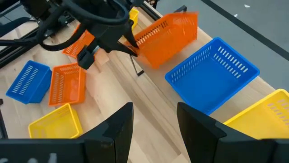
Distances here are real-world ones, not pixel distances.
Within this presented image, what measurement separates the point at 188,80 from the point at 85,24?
24.6cm

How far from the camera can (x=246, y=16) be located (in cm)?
149.7

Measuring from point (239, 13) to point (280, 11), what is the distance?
1.211 ft

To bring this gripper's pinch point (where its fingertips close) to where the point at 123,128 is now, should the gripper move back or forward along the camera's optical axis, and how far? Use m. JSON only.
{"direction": "back", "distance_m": 0.038}

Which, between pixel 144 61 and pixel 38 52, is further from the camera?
pixel 38 52

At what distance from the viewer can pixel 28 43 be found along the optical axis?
657mm

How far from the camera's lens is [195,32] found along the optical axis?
14.87 inches

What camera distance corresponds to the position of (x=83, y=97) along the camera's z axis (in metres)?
0.54

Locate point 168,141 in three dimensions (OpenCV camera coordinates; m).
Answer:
(0.081, 0.181, 0.455)

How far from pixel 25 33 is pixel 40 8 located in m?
0.23

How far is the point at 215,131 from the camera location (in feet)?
0.21

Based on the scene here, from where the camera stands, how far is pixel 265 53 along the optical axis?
1.33 m

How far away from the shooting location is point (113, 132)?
6.3 centimetres

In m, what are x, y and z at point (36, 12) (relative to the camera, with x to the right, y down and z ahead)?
(-0.421, -0.275, 0.576)

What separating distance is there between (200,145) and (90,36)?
658mm

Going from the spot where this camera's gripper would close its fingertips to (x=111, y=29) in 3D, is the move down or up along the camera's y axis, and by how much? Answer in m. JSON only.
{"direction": "up", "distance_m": 0.105}

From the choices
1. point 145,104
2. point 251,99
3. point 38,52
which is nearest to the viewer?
point 251,99

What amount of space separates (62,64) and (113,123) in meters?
0.65

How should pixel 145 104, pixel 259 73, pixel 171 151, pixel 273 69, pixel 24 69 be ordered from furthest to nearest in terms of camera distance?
pixel 273 69, pixel 24 69, pixel 145 104, pixel 171 151, pixel 259 73

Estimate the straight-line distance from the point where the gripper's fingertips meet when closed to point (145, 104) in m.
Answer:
0.40

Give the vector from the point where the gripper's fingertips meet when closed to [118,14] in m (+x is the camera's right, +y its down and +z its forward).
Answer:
(-0.048, -0.124, 0.119)

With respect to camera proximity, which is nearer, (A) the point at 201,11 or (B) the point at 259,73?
(B) the point at 259,73

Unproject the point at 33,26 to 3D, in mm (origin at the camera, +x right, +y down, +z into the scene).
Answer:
(-554, -285, 736)

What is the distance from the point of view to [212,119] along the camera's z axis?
7.7 centimetres

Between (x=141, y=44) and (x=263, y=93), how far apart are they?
302mm

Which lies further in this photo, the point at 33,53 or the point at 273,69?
the point at 273,69

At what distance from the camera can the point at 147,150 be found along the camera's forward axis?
0.46 metres
